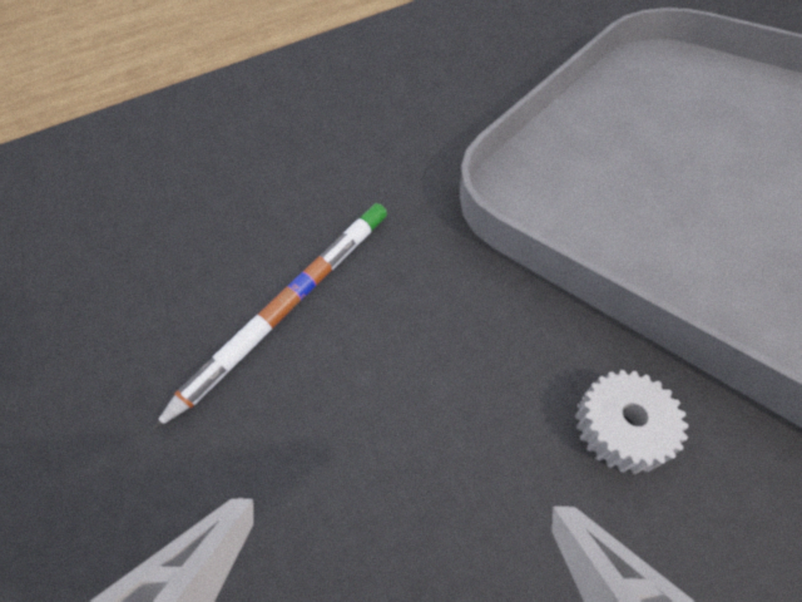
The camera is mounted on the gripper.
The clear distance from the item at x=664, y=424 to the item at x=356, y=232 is 0.129 m.
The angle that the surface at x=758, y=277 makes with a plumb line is 90 deg.
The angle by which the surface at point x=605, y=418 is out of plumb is 90 deg.
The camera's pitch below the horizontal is 57 deg.
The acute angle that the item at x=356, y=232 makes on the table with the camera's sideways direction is 52 deg.
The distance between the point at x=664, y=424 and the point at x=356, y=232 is 0.158 m.
